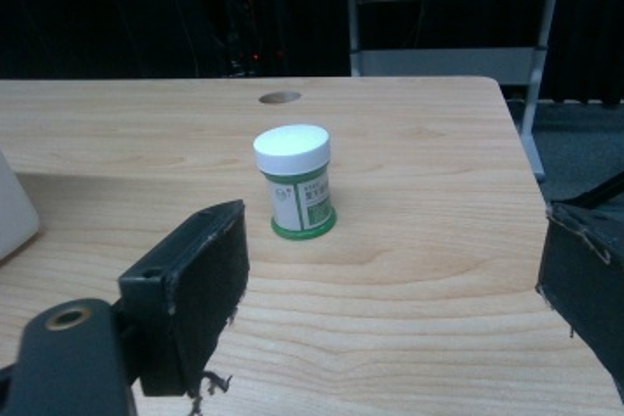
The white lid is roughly 3.8 centimetres across.
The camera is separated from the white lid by 19.4 centimetres.
